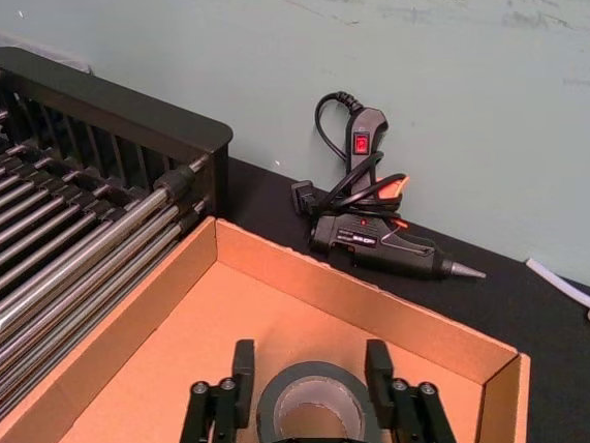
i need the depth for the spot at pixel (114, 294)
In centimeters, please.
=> 21.3 cm
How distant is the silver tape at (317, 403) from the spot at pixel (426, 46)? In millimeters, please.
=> 221 mm
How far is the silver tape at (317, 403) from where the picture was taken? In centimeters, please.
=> 21.7 cm
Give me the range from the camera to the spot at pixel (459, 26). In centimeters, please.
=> 23.8 cm
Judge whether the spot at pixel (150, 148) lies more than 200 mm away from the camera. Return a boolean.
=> True
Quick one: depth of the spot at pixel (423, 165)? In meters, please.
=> 0.301 m
